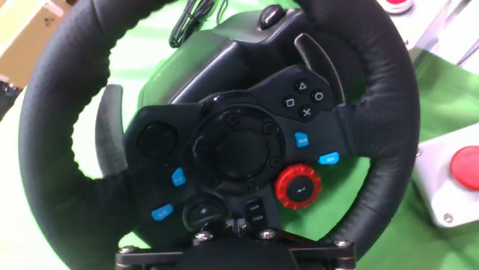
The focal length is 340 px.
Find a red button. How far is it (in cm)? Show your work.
Location: (465, 161)
Edge pixels: (464, 148), (464, 186)
Size in the image = 186 - 148 = 38 px
True size ≈ 3.1 cm
Distance from the camera = focal length × true size / size in the image = 340 × 3.1 / 38 = 27.7 cm
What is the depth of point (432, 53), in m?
0.384
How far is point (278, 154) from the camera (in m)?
0.206
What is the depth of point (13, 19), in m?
1.543
